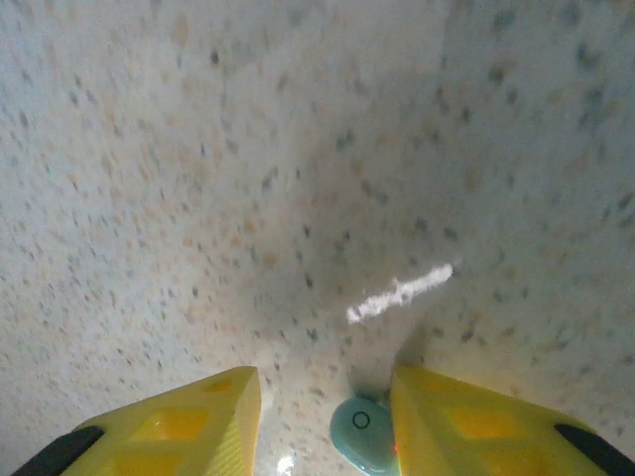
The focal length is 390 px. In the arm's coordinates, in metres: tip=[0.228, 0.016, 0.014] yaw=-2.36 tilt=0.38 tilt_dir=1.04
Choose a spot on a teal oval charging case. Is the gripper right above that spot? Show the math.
Teal oval charging case: pixel (362, 436)
Spot straight below the gripper: (335, 363)
Gap right in the picture ~ 0.010 m
Gap up in the picture ~ -0.011 m
Picture right, in the arm's axes = (cos(yaw), sin(yaw)) = (cos(-2.36), sin(-2.36)) = (-0.710, -0.704)
Picture up, in the arm's axes = (-sin(yaw), cos(yaw)) = (0.704, -0.710)
Move = gap right * picture right + gap up * picture up = 0.010 * (-0.710, -0.704) + (-0.011) * (0.704, -0.710) = (-0.015, 0.001) m
Goal = tip + move = (0.228, 0.016) + (-0.015, 0.001) = (0.213, 0.017) m
Distance to move = sqrt((-0.015)**2 + 0.001**2) = 0.015 m
Lined up (within 0.02 m)? 0.015 < 0.02, so yes
